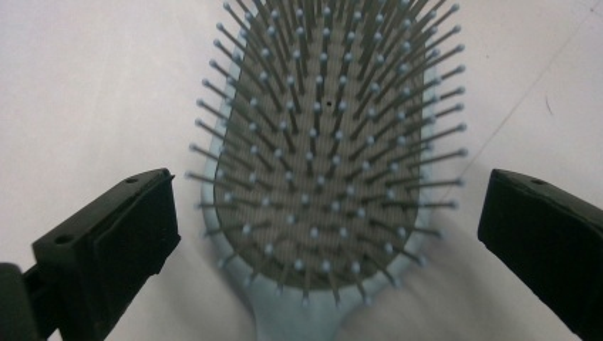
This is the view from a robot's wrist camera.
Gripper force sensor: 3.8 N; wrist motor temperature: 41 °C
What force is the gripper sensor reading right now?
The gripper force sensor reads 3.8 N.
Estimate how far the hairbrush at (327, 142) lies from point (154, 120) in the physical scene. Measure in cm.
Around 6.9 centimeters.
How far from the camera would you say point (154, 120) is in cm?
Around 12.1 centimeters.
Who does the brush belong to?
Can't tell from the photo.
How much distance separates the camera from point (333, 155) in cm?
Around 10.6 centimeters.
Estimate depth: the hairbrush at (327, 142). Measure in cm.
Around 10.7 centimeters.
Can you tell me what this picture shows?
A light blue paddle hairbrush lies bristles-up on a pale surface, with the two dark jaws of a gripper on either side.
